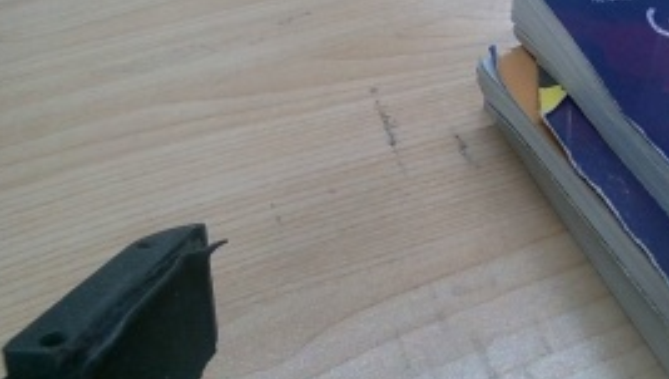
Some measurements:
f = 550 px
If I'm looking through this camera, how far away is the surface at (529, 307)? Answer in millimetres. 140 mm
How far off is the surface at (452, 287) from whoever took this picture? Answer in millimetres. 147 mm
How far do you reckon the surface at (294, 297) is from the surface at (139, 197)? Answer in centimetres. 6.8 cm
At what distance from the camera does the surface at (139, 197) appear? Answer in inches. 7.4 in
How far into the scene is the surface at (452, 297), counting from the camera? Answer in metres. 0.146 m
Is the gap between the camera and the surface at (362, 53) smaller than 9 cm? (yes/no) no
